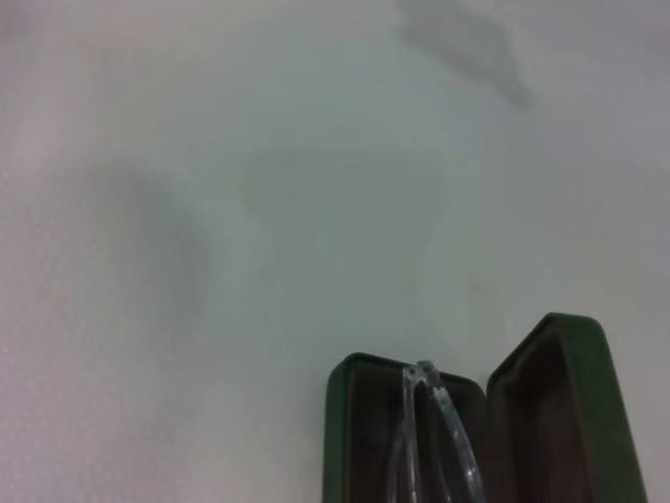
### Nearer to camera: the point at (91,89), or the point at (255,25)?
The point at (91,89).

### distance the point at (329,75) and the point at (255,25)
Give it in m.
0.043 meters.

### How do the point at (329,75) and the point at (584,93) compare, which is closer to the camera?
The point at (329,75).

### Range to the point at (332,38), in m?
0.322 meters.

### Not the pixel distance, the real one: how far is the point at (344,94) from the point at (98,17), in m?
0.114 meters.

### Camera-to-point at (98,17) range, in m?
0.281 meters.

### I'd like to know the distance between the point at (332,38) and the point at (584,93). Give it in m.
0.160 meters.

### How far away from the viewer does the point at (344,94) sit, in m?
0.305 meters.

